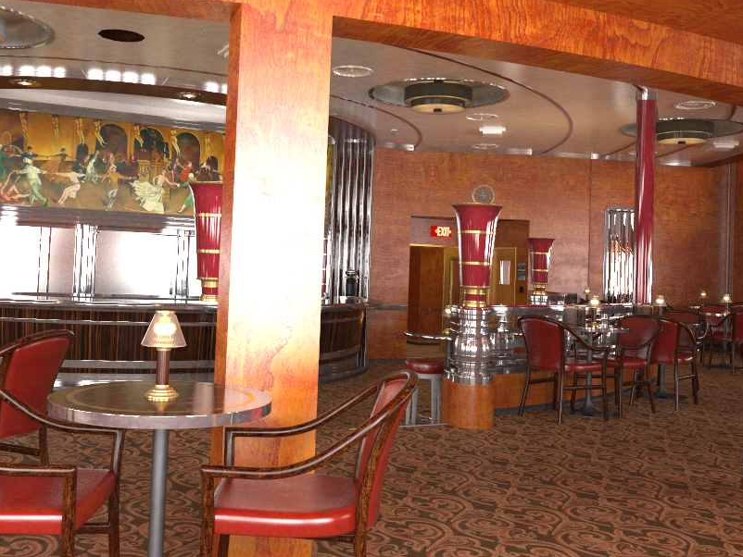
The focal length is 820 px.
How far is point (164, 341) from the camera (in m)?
2.347
